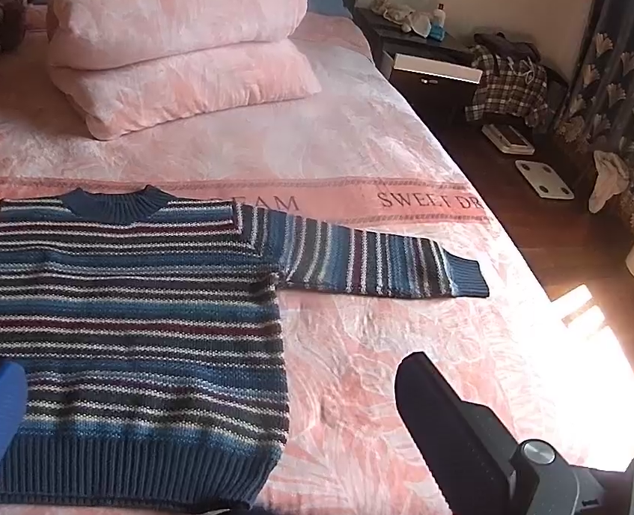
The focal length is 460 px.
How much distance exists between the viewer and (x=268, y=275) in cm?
70.2

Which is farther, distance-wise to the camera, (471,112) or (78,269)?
(471,112)

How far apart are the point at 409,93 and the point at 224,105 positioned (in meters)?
1.036

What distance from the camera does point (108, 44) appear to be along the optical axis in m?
0.746

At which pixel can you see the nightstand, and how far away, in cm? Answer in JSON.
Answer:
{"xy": [428, 53], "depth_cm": 175.6}

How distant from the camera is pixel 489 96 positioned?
2062mm

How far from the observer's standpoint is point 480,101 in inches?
81.22

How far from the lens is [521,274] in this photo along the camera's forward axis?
0.893 metres

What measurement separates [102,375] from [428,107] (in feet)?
5.736

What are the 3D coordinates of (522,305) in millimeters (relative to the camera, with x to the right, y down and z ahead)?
(401, 94, 828)

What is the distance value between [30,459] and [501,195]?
1.897m

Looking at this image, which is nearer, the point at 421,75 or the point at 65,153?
the point at 65,153

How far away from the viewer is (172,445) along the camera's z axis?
19.27 inches

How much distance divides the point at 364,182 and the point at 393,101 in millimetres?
486

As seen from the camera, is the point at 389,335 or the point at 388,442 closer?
the point at 388,442

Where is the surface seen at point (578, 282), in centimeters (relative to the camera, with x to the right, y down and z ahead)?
(105.0, 11.3, 161.7)

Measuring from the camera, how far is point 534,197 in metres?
1.943

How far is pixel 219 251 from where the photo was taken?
0.731m
